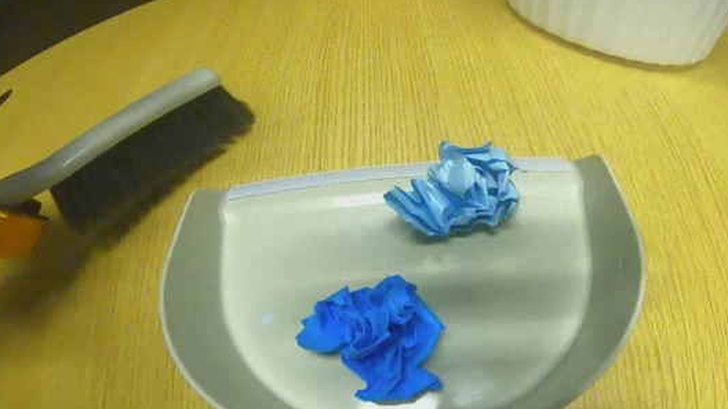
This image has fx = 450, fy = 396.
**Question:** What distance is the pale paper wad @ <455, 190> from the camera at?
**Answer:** Approximately 18.4 cm.

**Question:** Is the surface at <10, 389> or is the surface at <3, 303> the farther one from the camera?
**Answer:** The surface at <3, 303>.

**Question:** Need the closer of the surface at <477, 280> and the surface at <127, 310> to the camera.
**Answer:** The surface at <477, 280>.

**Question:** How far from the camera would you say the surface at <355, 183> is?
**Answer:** Approximately 22.3 cm.

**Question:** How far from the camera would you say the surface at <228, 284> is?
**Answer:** Approximately 20.3 cm.

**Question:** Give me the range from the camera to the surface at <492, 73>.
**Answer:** Approximately 29.1 cm.

